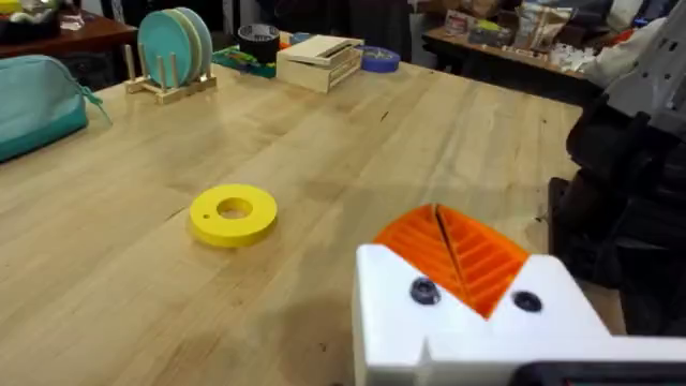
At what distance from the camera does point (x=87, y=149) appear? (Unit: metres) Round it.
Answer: Approximately 0.50 metres.
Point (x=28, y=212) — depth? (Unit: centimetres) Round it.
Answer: Point (x=28, y=212) sits about 39 centimetres away.
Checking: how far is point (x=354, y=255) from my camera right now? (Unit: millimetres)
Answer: 397 millimetres.
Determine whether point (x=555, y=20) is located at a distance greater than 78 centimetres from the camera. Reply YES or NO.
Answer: YES
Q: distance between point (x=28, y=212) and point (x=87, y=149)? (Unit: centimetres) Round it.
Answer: My estimate is 13 centimetres.
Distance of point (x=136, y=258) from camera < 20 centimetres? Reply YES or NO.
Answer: NO
